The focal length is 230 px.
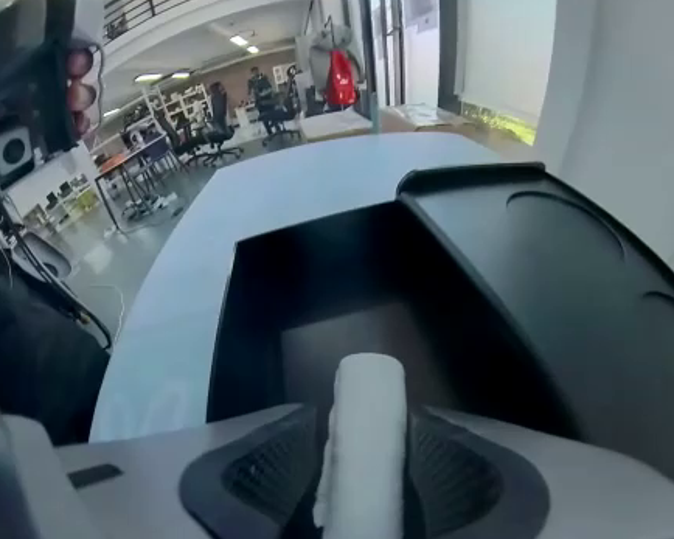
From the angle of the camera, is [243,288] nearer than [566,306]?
No

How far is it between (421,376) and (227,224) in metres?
0.306

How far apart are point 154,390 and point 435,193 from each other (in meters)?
0.263

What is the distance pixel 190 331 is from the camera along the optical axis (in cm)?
19.1

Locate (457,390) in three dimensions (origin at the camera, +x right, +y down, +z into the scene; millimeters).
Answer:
(77, 77, 126)

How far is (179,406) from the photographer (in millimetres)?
142

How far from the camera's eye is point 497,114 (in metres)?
0.879

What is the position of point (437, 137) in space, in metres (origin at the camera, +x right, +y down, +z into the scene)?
(0.229, -0.321, 0.500)

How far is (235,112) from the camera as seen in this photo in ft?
12.528

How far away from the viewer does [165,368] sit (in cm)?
16.7

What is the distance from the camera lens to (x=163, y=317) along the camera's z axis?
209 mm

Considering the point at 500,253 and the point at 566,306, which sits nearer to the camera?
the point at 566,306

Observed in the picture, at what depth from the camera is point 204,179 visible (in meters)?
2.700

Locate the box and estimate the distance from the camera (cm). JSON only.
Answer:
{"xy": [333, 311], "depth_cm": 18.9}

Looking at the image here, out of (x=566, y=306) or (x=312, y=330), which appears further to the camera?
(x=312, y=330)

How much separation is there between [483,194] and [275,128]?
171.38 inches

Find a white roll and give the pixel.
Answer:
(368, 424)

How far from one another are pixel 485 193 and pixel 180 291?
0.296 meters

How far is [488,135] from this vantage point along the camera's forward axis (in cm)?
99.9
